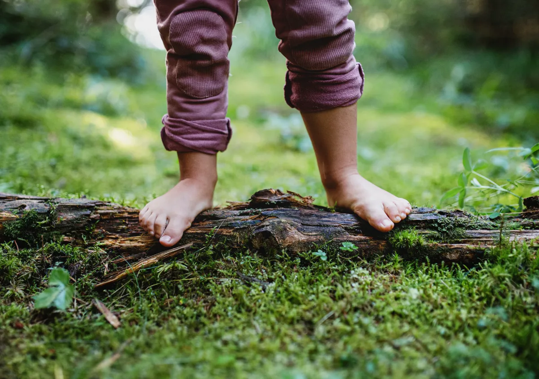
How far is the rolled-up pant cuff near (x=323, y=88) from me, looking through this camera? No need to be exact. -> 0.68 m
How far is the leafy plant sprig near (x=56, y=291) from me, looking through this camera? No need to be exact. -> 0.56 m
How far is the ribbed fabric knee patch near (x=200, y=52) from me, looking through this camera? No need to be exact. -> 0.67 m
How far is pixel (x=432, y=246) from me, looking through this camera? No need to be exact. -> 0.63 m
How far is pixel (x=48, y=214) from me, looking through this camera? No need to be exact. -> 0.68 m
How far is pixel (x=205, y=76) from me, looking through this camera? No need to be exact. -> 0.71 m
